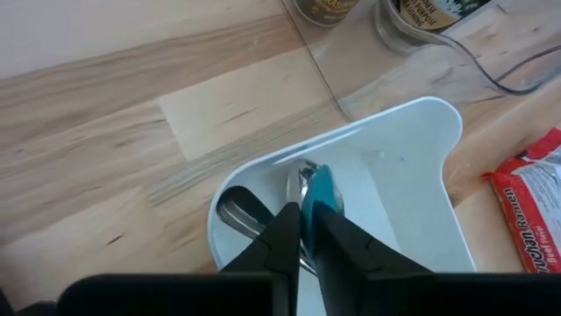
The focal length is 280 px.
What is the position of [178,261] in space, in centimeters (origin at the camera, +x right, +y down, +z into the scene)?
(-6.1, 5.9, 16.6)

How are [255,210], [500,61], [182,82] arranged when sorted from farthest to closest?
[500,61], [182,82], [255,210]

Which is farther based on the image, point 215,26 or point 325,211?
point 215,26

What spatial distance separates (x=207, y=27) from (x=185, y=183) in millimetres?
106

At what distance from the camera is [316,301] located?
0.183 meters

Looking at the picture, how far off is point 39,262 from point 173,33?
150mm

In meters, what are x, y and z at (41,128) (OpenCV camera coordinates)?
(-0.130, -0.017, 0.152)

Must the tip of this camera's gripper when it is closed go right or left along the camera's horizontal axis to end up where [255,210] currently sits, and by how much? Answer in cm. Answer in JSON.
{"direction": "left", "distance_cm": 2.4}

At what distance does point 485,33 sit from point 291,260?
352 mm

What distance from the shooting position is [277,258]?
6.2cm

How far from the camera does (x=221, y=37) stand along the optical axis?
194 mm

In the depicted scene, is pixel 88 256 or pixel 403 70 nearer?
pixel 88 256

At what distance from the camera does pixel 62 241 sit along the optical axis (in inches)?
5.85

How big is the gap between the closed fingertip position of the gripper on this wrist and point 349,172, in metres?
0.110

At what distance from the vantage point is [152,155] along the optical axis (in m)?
0.169

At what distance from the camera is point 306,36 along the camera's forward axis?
218 mm

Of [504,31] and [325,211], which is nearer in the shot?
[325,211]

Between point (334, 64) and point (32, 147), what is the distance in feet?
0.661

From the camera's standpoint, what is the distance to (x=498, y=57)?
0.299m

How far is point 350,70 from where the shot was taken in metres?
0.228

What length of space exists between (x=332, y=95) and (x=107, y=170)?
0.161 meters

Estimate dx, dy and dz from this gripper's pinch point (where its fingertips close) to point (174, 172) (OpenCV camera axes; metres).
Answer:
(-0.075, -0.012, 0.063)

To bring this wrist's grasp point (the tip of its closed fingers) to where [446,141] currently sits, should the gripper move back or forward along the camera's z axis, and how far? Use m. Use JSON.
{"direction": "forward", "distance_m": 0.044}

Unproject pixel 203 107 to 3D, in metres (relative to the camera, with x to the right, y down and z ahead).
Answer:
(-0.051, -0.034, 0.184)

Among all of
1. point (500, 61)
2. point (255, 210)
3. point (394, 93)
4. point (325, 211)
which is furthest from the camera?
point (500, 61)

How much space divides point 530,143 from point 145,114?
1.209ft

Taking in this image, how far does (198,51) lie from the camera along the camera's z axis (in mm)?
188
